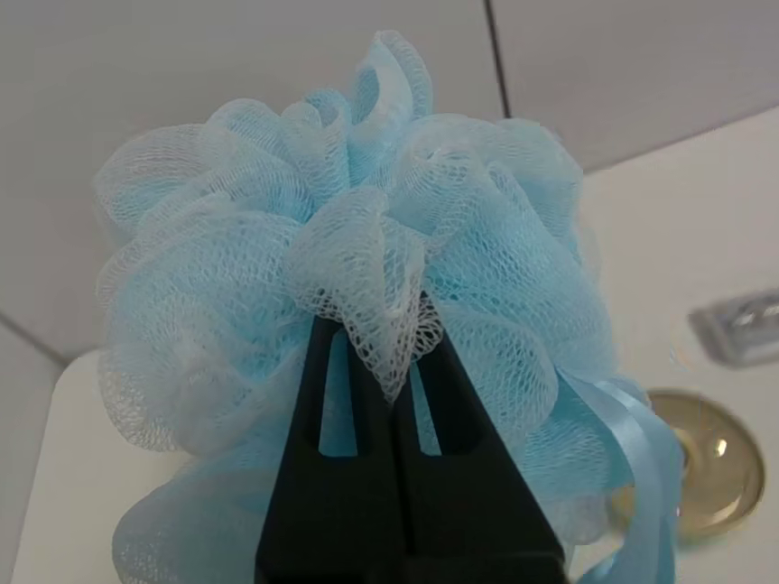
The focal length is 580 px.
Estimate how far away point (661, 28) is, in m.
0.34
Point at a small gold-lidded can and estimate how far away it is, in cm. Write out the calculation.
Location: (722, 485)
Opposite edges: (698, 395), (727, 531)
Apparent size = sqrt((727 - 698)^2 + (531 - 395)^2) = 139 px
Physical size: about 5.7 cm
Depth = focal length * physical size / apparent size = 580 * 5.7 / 139 = 23.8 cm
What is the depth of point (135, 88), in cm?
33.5
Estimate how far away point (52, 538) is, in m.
0.40
